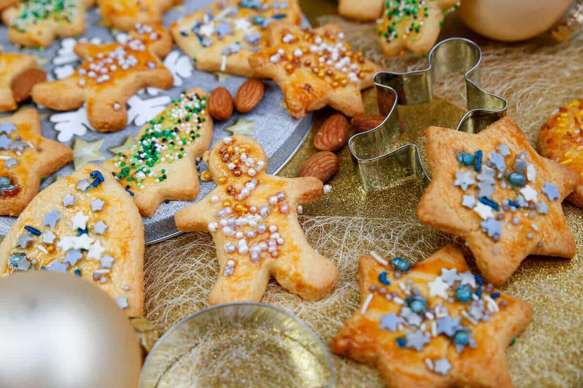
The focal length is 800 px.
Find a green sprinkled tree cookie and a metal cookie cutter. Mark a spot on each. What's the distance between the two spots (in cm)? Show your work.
Green sprinkled tree cookie: pixel (166, 153), depth ≈ 32.3 cm
Metal cookie cutter: pixel (418, 92), depth ≈ 34.0 cm
Difference across the image ≈ 10.8 cm
Depth difference = 34.0 - 32.3 = 1.7 cm
Straight-line distance = √(difference across the image² + depth difference²) = √(10.8² + 1.7²) = 10.9 cm
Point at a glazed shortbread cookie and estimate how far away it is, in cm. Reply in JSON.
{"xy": [257, 226], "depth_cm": 29.7}
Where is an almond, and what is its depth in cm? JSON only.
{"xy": [320, 166], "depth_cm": 32.7}
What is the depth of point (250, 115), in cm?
34.8
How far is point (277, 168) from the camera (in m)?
0.341
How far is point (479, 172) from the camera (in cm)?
29.0
